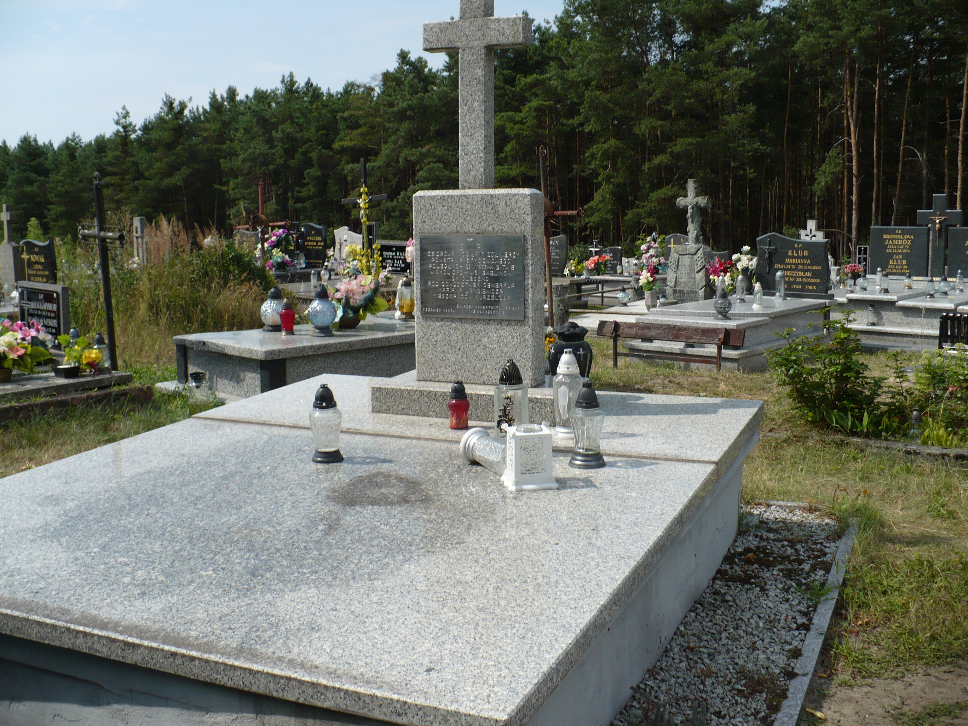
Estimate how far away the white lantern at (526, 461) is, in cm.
316.3
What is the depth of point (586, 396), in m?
3.320
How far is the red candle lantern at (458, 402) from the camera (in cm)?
426.7
